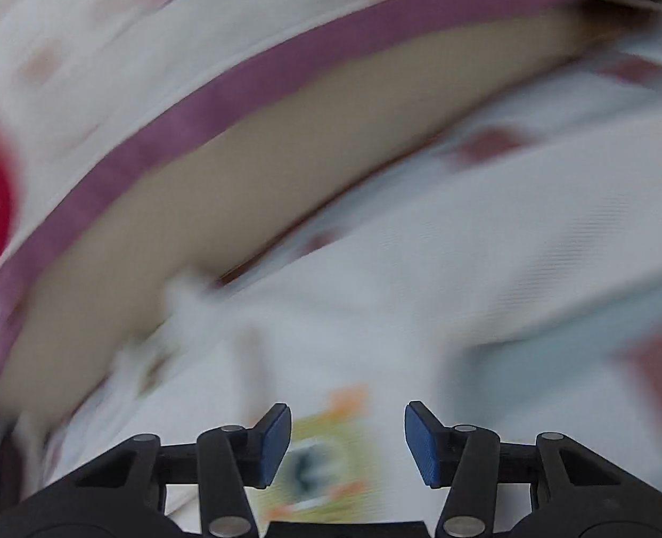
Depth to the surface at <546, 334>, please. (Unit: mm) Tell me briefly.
Roughly 215 mm from the viewpoint.
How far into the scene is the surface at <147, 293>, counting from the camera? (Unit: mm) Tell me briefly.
Looks like 520 mm.
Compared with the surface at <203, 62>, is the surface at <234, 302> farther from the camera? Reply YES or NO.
YES.
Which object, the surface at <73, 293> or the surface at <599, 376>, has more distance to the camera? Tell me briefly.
Probably the surface at <73, 293>.
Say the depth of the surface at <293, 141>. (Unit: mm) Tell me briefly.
Estimated at 425 mm.
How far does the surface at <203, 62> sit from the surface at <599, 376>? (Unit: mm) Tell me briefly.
Straight line: 406 mm.
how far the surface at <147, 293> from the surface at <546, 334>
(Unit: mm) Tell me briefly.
About 492 mm.
